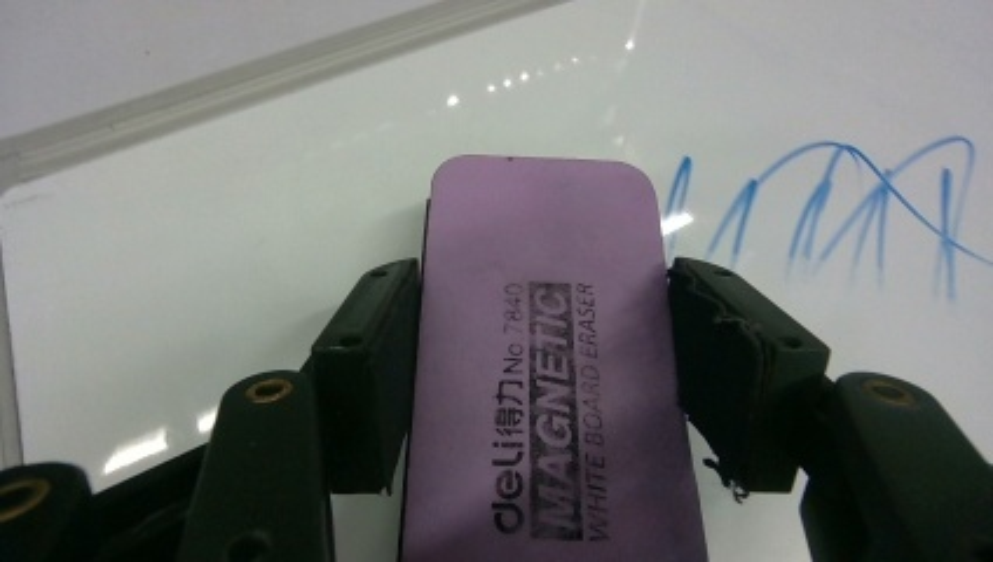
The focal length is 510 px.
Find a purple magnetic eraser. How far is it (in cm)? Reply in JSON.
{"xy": [549, 471], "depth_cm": 7.7}
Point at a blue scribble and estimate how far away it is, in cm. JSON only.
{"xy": [863, 225], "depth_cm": 14.3}
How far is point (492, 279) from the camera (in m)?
0.09
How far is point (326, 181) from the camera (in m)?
0.15
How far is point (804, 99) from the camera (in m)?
0.16
